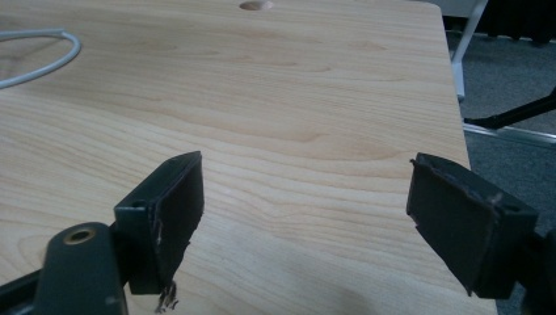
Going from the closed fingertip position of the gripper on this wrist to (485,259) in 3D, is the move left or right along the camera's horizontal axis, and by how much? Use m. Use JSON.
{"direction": "right", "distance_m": 0.040}

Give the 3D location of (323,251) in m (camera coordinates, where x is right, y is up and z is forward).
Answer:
(0.021, -0.044, 0.134)

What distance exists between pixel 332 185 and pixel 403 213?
39 millimetres

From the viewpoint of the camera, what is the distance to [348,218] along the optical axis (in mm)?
146

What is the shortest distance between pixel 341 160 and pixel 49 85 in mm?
261

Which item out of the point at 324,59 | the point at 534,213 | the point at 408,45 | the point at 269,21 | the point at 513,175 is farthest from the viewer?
the point at 513,175

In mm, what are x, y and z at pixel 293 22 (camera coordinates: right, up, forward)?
(19, 167, 354)

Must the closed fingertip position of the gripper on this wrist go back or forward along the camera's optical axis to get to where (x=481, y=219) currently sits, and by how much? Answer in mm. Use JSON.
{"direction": "back", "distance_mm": 46}

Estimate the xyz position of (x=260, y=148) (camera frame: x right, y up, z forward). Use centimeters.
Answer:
(-1.1, 0.5, 18.7)

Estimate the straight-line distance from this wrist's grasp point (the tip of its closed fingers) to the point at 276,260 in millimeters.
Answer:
46

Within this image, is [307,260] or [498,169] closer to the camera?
[307,260]

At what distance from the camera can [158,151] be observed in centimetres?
18.6

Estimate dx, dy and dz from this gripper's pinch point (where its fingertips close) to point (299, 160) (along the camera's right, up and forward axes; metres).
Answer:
(0.005, 0.004, 0.065)

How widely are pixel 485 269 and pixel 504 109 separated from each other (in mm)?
1507

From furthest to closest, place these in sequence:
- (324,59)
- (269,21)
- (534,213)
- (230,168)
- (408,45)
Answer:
1. (269,21)
2. (408,45)
3. (324,59)
4. (230,168)
5. (534,213)

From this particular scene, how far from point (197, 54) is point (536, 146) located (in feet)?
4.255

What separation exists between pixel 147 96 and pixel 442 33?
1.059 ft

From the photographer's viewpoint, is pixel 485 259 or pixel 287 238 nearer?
pixel 485 259

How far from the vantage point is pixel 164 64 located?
0.276m

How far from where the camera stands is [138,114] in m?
0.216

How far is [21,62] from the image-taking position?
28.6 cm

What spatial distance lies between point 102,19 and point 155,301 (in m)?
0.409

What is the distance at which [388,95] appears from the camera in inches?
9.12

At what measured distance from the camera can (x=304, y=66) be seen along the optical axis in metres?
0.271

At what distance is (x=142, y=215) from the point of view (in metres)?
0.063

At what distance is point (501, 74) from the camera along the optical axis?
1445 mm

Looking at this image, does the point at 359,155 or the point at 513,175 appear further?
the point at 513,175
